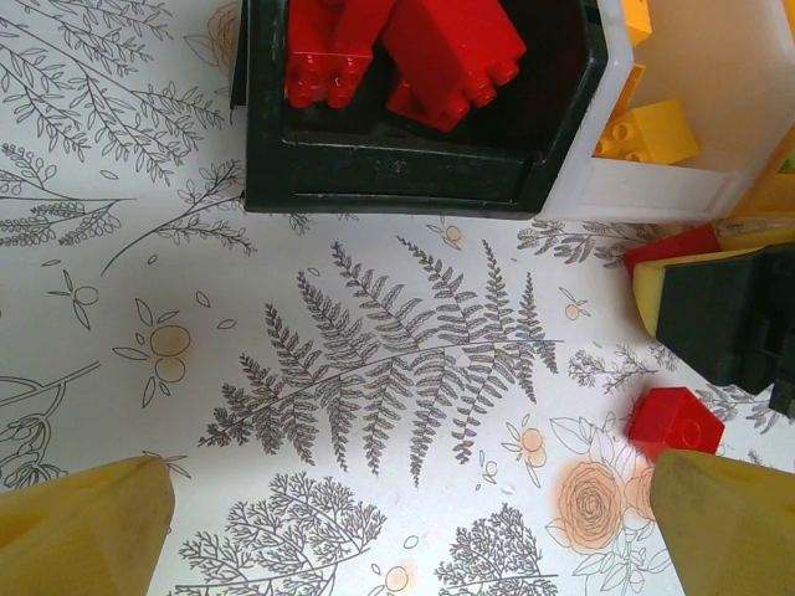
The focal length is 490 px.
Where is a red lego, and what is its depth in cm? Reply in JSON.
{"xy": [668, 421], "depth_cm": 22.4}
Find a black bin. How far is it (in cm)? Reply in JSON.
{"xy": [357, 158], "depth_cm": 16.3}
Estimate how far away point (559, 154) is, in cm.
18.6
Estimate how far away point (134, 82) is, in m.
0.180
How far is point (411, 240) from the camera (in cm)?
21.3
